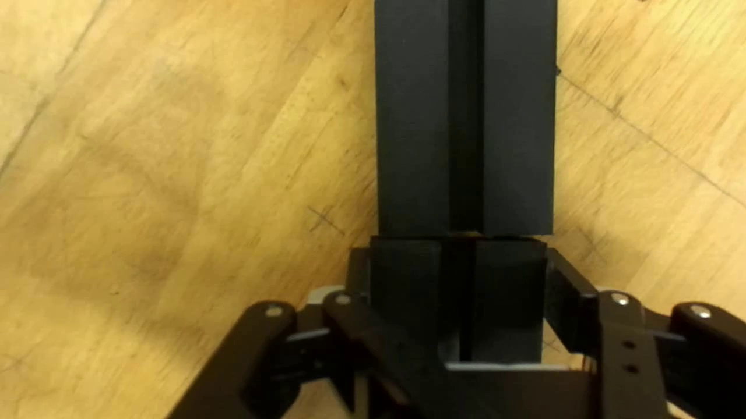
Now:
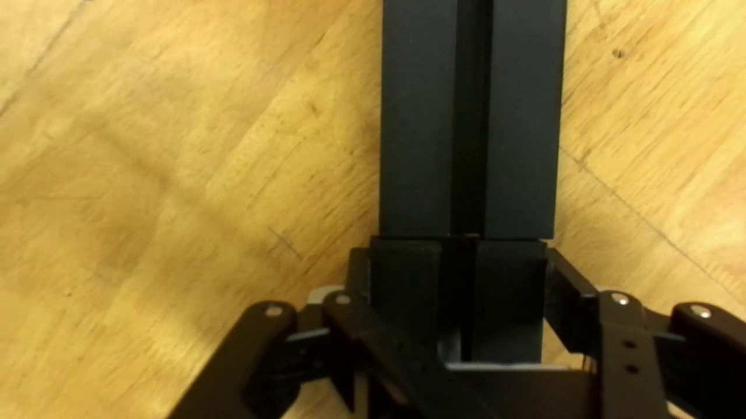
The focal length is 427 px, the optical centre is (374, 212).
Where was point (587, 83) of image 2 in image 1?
[612, 30]
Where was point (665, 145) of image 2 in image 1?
[697, 85]
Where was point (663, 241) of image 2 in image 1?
[704, 182]
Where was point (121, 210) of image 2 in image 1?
[160, 203]
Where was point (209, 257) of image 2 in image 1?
[252, 242]
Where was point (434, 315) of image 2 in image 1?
moved
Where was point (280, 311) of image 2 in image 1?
on the gripper
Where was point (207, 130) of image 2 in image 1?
[239, 114]
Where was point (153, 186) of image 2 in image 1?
[190, 176]
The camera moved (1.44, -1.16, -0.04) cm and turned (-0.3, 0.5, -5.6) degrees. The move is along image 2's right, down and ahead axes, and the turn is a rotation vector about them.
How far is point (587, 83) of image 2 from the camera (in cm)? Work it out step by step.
Match in image 1: (612, 30)
Lens distortion: small
With the camera's turn undone = (612, 30) rotated by (0.3, -0.5, 5.6) degrees = (624, 52)
Parallax in x = 624 - 587 = 37 px
Pixels from centre = 624 - 374 = 250 px
Depth = (focal length * move right - pixels from centre * move ahead) / parallax = (427 * 1.44 - 250 * (-0.04)) / 37 = (614.88 - (-10)) / 37 = 624.88 / 37 = 16.9 cm
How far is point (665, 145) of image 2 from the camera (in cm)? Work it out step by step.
Match in image 1: (697, 85)
Lens distortion: small
With the camera's turn undone = (697, 85) rotated by (0.3, -0.5, 5.6) degrees = (702, 115)
Parallax in x = 702 - 665 = 37 px
Pixels from centre = 702 - 374 = 328 px
Depth = (focal length * move right - pixels from centre * move ahead) / parallax = (427 * 1.44 - 328 * (-0.04)) / 37 = (614.88 - (-13.12)) / 37 = 628 / 37 = 17.0 cm
